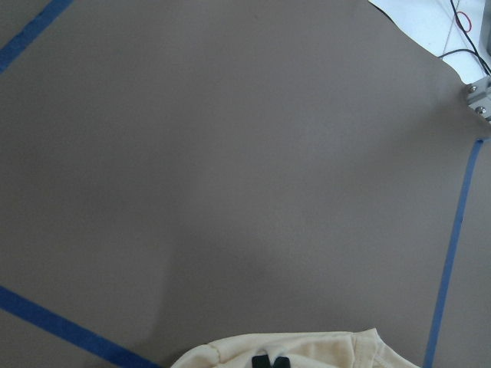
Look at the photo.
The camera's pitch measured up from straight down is 27 deg.
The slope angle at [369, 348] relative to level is 6 deg.
